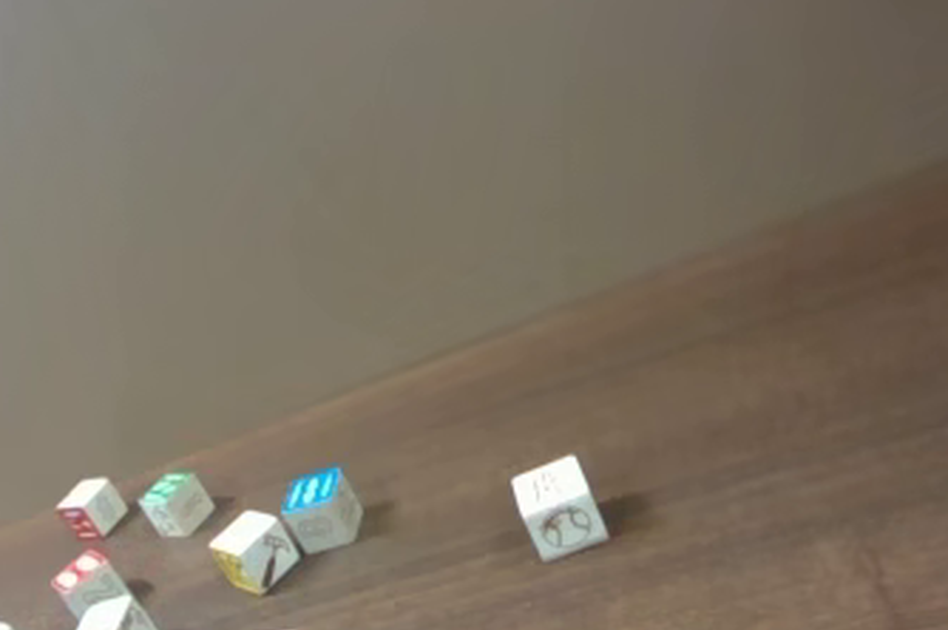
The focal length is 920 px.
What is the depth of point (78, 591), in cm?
52.0
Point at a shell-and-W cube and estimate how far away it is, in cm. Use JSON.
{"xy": [174, 503], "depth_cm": 56.9}
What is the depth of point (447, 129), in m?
0.572
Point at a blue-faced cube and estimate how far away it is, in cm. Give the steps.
Pixel: (322, 509)
Edge pixels: (305, 478), (340, 546)
Apparent span = sqrt((340 - 305)**2 + (546 - 478)**2) = 76 px
Actual span ~ 4.0 cm
Depth = focal length * actual span / apparent span = 920 * 4.0 / 76 = 48.4 cm
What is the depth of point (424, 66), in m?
0.557
